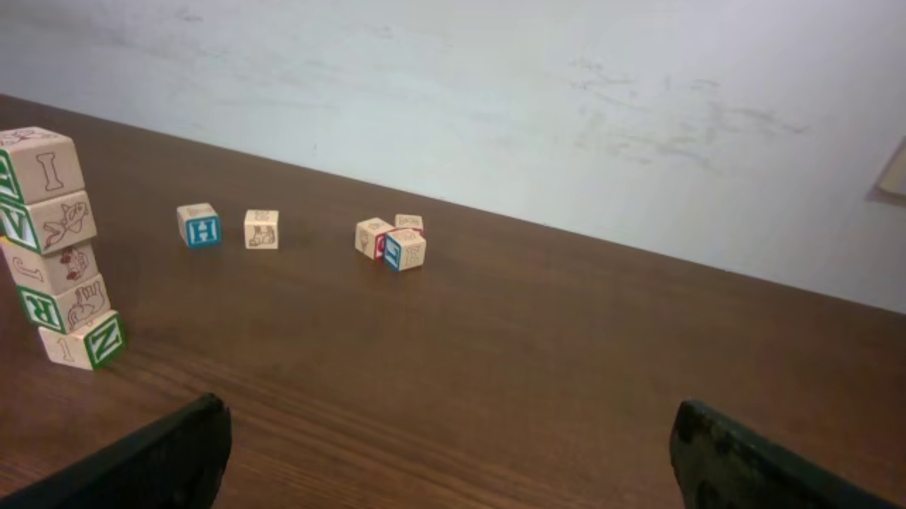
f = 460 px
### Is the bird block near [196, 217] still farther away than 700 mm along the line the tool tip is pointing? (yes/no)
no

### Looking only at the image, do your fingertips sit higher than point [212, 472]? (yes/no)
Yes.

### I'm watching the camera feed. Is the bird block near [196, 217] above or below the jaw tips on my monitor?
The bird block near [196, 217] appears above the jaw tips in the image.

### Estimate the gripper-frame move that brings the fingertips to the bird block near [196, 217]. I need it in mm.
The gripper should go 245 mm to the left, 80 mm down and 340 mm forward.

